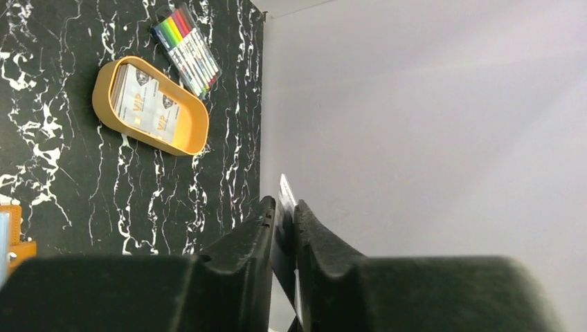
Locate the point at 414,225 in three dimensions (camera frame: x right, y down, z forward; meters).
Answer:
(0.280, 0.125, 0.657)

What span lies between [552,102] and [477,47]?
18.1cm

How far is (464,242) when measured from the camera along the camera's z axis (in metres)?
0.61

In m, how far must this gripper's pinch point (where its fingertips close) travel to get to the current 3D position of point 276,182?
0.66

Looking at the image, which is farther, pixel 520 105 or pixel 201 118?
pixel 520 105

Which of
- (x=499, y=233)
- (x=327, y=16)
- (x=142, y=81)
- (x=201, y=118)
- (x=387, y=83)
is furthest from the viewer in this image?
(x=327, y=16)

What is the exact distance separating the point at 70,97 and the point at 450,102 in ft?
2.26

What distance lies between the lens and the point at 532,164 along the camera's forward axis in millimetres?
574

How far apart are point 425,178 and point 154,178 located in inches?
21.52

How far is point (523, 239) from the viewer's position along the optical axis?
1.867ft

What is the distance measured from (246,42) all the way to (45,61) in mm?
479

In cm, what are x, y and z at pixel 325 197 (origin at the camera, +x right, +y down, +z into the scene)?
(9.4, 7.1, 75.1)

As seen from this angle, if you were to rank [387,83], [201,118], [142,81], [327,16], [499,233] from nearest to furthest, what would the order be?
[142,81] < [201,118] < [499,233] < [387,83] < [327,16]

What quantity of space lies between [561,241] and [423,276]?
71.9cm

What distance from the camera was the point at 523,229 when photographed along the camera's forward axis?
0.57m

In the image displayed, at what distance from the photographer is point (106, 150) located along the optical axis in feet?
1.35

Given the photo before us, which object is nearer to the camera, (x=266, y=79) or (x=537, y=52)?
(x=537, y=52)

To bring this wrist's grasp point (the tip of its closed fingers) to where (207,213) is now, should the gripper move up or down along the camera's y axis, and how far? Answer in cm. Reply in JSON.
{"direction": "down", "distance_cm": 7.1}

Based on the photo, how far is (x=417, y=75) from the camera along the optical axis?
685mm

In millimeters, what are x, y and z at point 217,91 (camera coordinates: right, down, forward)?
(-152, -165, 638)

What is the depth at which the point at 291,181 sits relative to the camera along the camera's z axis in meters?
0.80

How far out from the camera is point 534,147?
576mm

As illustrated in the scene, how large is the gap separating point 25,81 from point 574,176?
0.85m

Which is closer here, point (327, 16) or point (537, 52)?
point (537, 52)

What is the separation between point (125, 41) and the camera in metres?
0.44

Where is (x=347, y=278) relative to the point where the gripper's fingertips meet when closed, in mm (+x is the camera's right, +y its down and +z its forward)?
(10, -3, -110)

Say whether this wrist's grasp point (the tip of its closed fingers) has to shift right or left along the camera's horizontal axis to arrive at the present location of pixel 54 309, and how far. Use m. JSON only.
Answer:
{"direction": "left", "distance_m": 0.021}
